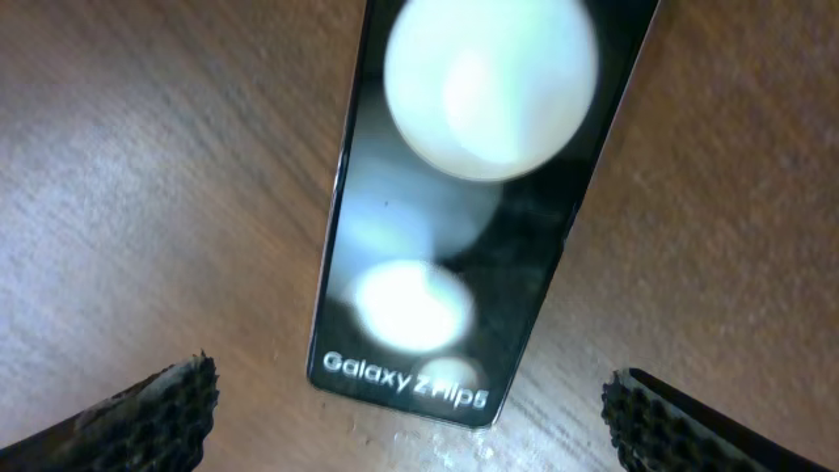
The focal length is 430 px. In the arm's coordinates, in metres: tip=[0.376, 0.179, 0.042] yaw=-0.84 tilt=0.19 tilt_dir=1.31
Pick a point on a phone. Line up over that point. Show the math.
Phone: pixel (493, 76)
Going straight down, the gripper lands at: (431, 298)
Gap right in the image ≈ 0.015 m
Gap up in the image ≈ 0.068 m
Image right, in the arm's axes = (cos(yaw), sin(yaw)) = (cos(-0.84), sin(-0.84)) = (0.667, -0.745)
Image up, in the arm's axes = (-sin(yaw), cos(yaw)) = (0.745, 0.667)
Move = gap right * image right + gap up * image up = 0.015 * (0.667, -0.745) + 0.068 * (0.745, 0.667) = (0.061, 0.034) m
New position = tip + move = (0.376, 0.179) + (0.061, 0.034) = (0.437, 0.213) m
Length of the move = sqrt(0.061^2 + 0.034^2) = 0.070 m
Lined up to begin with (within 0.02 m)? 0.070 >= 0.02, so no
